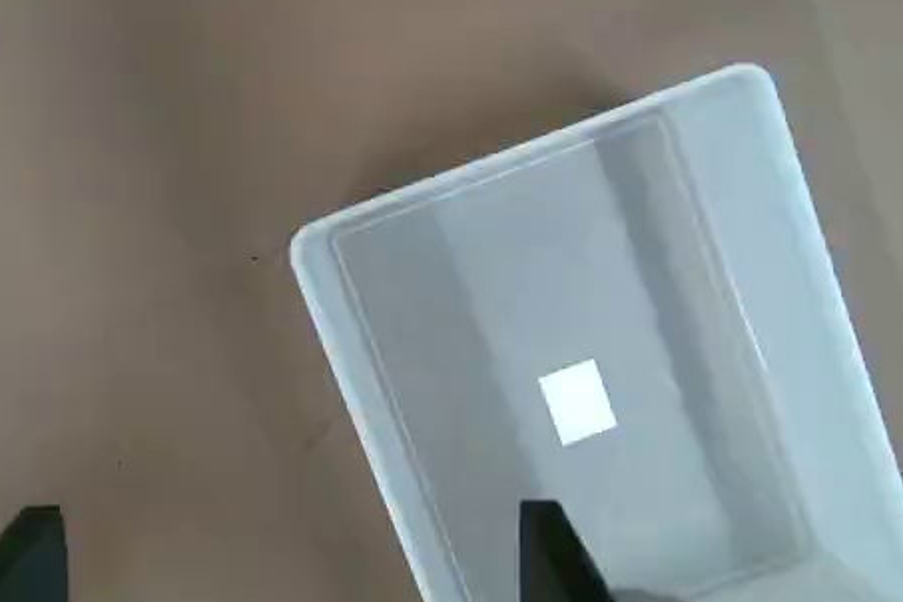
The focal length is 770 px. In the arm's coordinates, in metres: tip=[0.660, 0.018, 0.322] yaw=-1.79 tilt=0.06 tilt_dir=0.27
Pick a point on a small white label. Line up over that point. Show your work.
Small white label: pixel (579, 403)
Spot straight below the gripper: (343, 300)
Gap right in the image ≈ 0.142 m
Gap up in the image ≈ -0.068 m
Image right, in the arm's axes = (cos(yaw), sin(yaw)) = (cos(-1.79), sin(-1.79)) = (-0.217, -0.976)
Image up, in the arm's axes = (-sin(yaw), cos(yaw)) = (0.976, -0.217)
Move = gap right × image right + gap up × image up = 0.142 × (-0.217, -0.976) + (-0.068) × (0.976, -0.217) = (-0.097, -0.124) m
New position = tip + move = (0.660, 0.018) + (-0.097, -0.124) = (0.563, -0.106) m
Distance to move = √((-0.097)² + (-0.124)²) = 0.157 m
Already lined up (within 0.02 m)? 0.157 ≥ 0.02, so no
